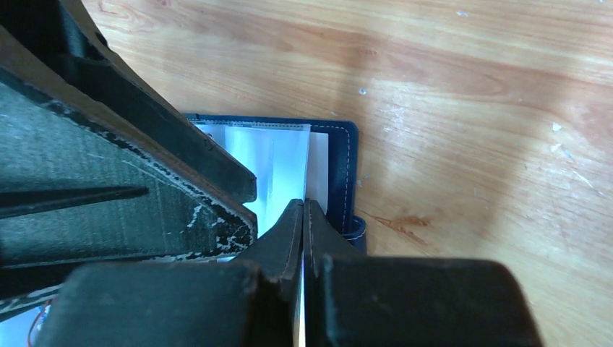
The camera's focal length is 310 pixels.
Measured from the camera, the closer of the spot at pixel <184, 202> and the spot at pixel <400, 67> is the spot at pixel <184, 202>.
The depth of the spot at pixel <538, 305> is 4 inches.
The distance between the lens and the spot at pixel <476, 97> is 4 inches.
